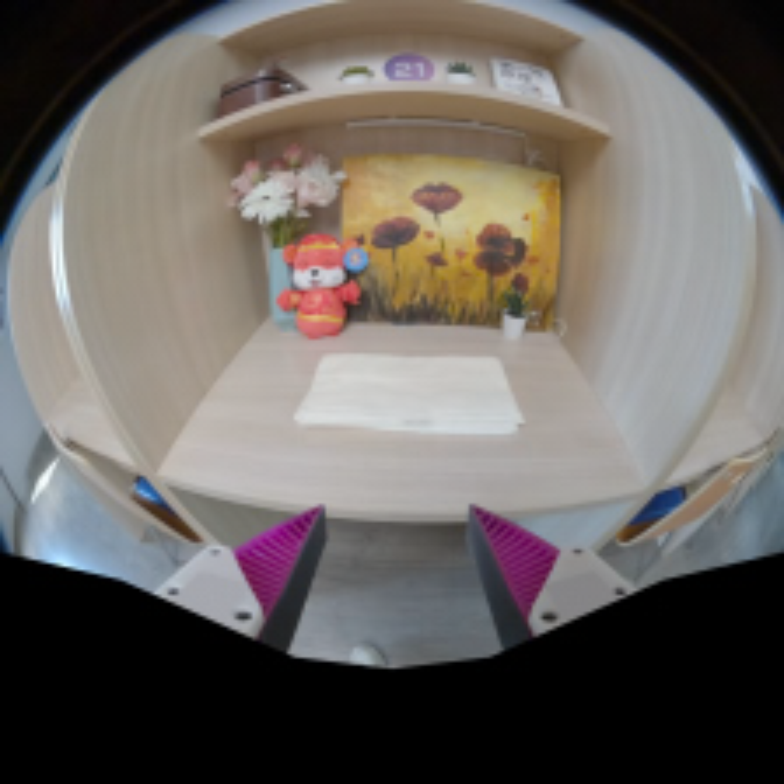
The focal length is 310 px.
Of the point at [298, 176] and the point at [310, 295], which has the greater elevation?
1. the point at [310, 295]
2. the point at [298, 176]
2. the point at [298, 176]
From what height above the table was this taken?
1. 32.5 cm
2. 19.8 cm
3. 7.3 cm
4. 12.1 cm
1. 32.5 cm
